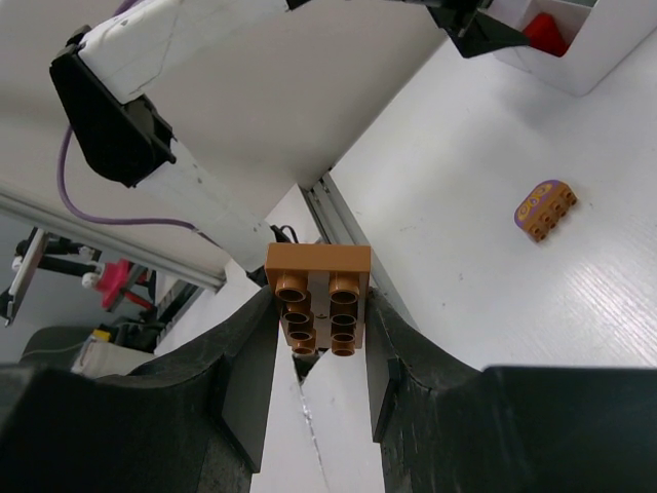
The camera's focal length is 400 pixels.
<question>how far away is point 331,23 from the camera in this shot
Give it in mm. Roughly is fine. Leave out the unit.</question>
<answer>691</answer>
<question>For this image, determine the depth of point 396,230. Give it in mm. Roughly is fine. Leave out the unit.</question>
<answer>613</answer>
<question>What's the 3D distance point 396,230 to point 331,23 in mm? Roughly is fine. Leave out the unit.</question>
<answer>383</answer>
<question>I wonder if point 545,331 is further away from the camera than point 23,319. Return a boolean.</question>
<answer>false</answer>
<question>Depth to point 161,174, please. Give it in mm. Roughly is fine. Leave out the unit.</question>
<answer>427</answer>
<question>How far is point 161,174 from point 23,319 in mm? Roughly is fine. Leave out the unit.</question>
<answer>2630</answer>
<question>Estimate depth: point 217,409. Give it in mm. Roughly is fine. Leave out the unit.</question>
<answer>73</answer>
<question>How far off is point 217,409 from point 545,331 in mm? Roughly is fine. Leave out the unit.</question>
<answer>409</answer>
